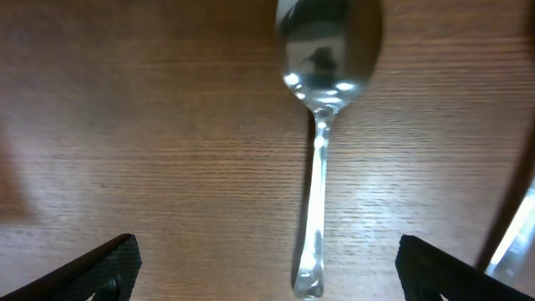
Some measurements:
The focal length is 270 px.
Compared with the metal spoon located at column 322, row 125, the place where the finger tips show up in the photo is lower.
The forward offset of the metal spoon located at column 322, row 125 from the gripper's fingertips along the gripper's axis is 5 cm.
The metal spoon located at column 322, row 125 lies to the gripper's right.
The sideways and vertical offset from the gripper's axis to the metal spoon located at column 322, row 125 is 3 cm right and 3 cm up.
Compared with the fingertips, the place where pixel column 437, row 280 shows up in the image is lower.
